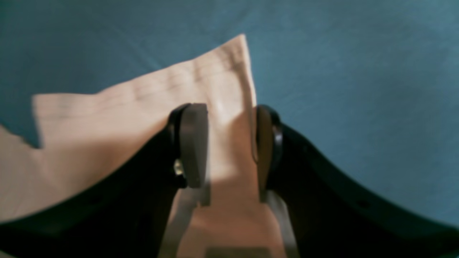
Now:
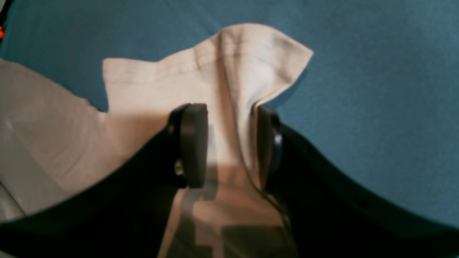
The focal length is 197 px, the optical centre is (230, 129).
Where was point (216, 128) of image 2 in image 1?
hidden
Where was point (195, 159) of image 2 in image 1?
on the gripper
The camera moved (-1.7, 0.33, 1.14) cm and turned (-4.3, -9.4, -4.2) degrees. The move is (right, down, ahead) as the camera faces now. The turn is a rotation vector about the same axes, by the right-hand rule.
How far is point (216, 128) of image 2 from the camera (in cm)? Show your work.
In image 1: hidden, so can't triangulate
Depth ≈ 12.4 cm
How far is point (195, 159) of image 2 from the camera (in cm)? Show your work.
In image 1: it moves with the camera, so can't triangulate
Depth ≈ 9.0 cm
